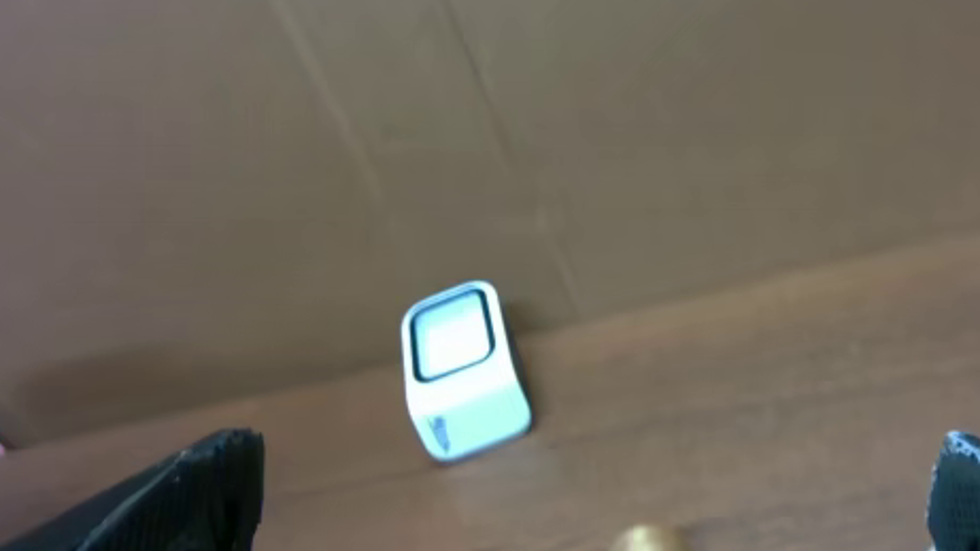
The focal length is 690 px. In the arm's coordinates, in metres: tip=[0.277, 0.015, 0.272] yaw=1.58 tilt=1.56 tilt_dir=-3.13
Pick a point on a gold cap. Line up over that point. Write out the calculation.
Gold cap: at (649, 541)
Spot straight below the gripper: below the picture
Gap right in the picture ≈ -0.052 m
Gap up in the picture ≈ 0.193 m
Picture right, in the arm's axes = (cos(yaw), sin(yaw)) = (cos(1.58), sin(1.58)) = (-0.009, 1.000)
Picture up, in the arm's axes = (-sin(yaw), cos(yaw)) = (-1.000, -0.009)
Move = gap right × picture right + gap up × picture up = -0.052 × (-0.009, 1.000) + 0.193 × (-1.000, -0.009) = (-0.193, -0.054) m
New position = tip + move = (0.277, 0.015) + (-0.193, -0.054) = (0.084, -0.039) m
Length of the move = √((-0.193)² + (-0.054)²) = 0.200 m
Lined up before the move (within 0.02 m)? 0.200 ≥ 0.02, so no
